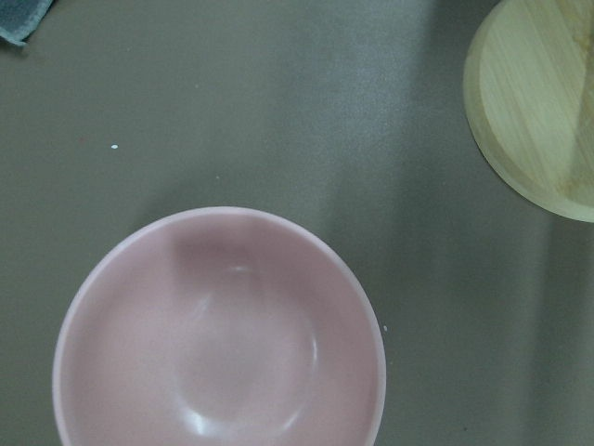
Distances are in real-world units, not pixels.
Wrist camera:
Give an estimate of the distance between the spot at pixel x=244, y=395 and the spot at pixel x=320, y=400. Answer: 4.0 centimeters.
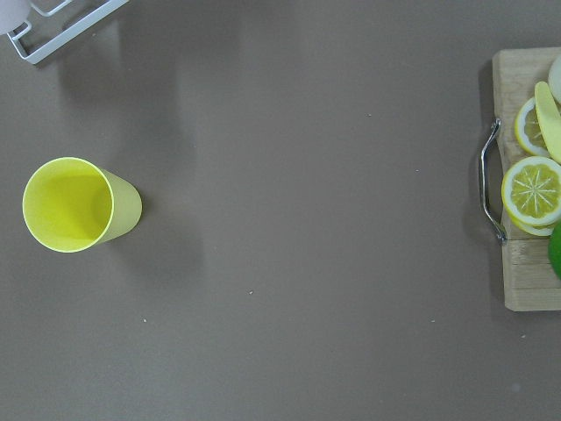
Give an estimate of the distance between the spot at pixel x=200, y=196 and the spot at pixel x=254, y=92. Answer: 11.4 centimeters.
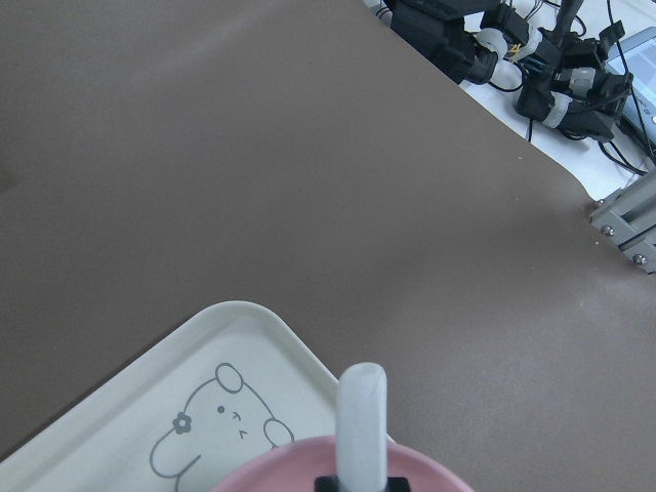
Give an estimate of the distance between the spot at pixel x=518, y=287 and the spot at pixel x=519, y=292. Answer: 0.4 centimeters.
